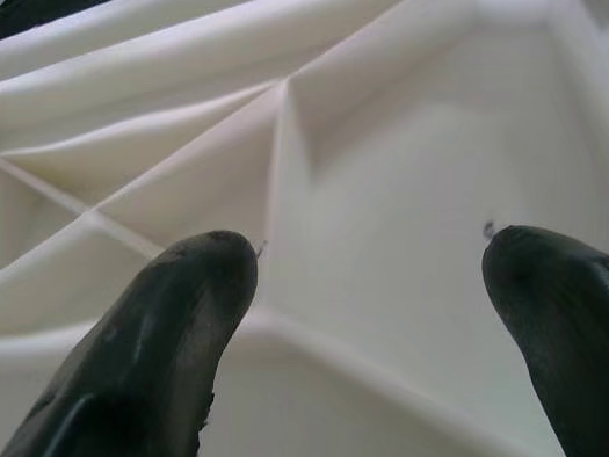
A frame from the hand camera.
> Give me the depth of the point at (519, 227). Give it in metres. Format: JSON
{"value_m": 0.091}
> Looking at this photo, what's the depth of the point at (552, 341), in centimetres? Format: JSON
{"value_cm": 7.3}
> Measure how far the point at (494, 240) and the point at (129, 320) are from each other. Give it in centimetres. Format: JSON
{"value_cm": 7.2}
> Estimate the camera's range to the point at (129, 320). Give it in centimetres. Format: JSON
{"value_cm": 6.5}
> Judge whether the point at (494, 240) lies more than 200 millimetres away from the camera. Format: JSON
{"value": false}
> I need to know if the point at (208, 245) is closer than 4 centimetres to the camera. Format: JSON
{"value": false}
